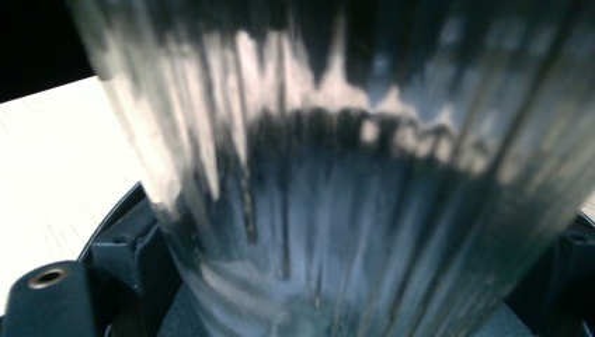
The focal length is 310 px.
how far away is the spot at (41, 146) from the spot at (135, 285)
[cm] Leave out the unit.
28.2
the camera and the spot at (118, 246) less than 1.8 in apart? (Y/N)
N
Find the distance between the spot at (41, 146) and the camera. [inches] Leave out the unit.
10.4
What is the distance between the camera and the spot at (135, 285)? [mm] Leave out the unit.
62
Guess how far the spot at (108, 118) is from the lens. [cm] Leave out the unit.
29.8
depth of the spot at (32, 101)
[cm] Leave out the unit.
31.9
